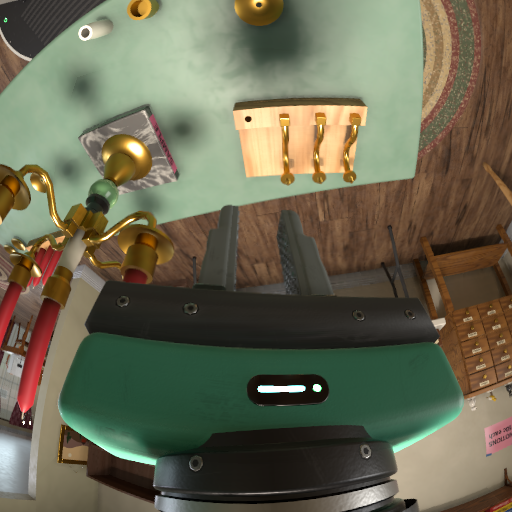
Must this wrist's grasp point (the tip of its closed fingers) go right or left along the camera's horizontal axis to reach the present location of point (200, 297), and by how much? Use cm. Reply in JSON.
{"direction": "left", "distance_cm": 1.8}

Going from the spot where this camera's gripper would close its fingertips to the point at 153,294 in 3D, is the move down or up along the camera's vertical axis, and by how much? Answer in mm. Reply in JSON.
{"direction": "down", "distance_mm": 33}

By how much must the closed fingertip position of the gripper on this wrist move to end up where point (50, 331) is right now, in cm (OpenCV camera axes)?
(-19.5, 9.3, 2.6)

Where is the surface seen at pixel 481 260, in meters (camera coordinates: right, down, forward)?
(1.812, 0.036, 1.584)

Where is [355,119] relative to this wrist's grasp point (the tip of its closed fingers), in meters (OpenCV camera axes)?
(0.121, -0.146, 0.116)

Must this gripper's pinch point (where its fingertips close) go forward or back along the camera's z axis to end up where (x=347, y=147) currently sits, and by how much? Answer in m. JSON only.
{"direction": "forward", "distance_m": 0.172}

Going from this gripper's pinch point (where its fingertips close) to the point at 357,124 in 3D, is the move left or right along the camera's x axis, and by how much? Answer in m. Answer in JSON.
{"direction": "right", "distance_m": 0.125}

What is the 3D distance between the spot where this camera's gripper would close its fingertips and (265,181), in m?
0.276

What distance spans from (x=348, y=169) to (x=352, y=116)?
8.7 centimetres

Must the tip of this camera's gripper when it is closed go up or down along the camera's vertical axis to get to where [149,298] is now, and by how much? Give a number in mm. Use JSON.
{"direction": "down", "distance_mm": 34}

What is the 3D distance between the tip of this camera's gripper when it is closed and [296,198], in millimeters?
1364

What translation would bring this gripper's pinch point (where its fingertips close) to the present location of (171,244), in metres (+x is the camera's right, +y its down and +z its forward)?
(-0.074, 0.012, 0.056)

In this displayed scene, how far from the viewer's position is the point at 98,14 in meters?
0.188

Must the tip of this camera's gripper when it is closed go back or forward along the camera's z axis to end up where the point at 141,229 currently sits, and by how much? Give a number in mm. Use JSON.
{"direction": "forward", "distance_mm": 48}

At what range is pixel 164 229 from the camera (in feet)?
5.555

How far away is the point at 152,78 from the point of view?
27.5 cm

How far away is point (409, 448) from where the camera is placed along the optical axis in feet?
3.892

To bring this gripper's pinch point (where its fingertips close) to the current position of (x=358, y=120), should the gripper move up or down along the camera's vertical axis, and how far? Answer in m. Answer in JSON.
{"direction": "up", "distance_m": 0.146}
